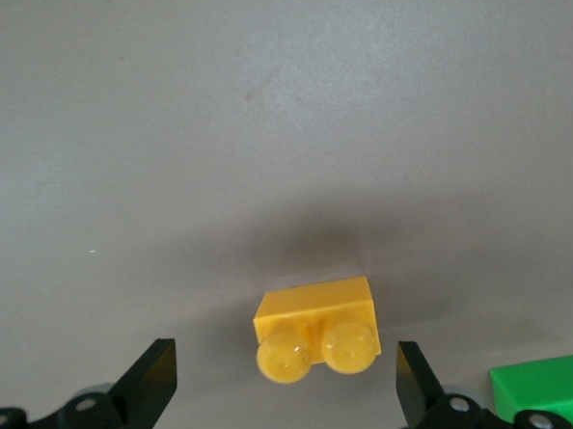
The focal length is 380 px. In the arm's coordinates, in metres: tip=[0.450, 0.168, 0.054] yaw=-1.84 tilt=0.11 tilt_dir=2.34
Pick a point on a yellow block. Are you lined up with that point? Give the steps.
Yellow block: pixel (316, 328)
Where the gripper would land: (292, 328)
Offset right in the image ≈ 0.012 m
Offset up in the image ≈ -0.002 m
Image right, in the arm's axes = (cos(yaw), sin(yaw)) = (cos(-1.84), sin(-1.84)) = (-0.266, -0.964)
Image up, in the arm's axes = (-sin(yaw), cos(yaw)) = (0.964, -0.266)
Move = offset right · image right + offset up · image up = 0.012 · (-0.266, -0.964) + (-0.002) · (0.964, -0.266) = (-0.005, -0.011) m
Goal = tip + move = (0.450, 0.168) + (-0.005, -0.011) = (0.445, 0.157) m
Length of the move = √((-0.005)² + (-0.011)²) = 0.012 m
Lined up (within 0.02 m)? 0.012 < 0.02, so yes
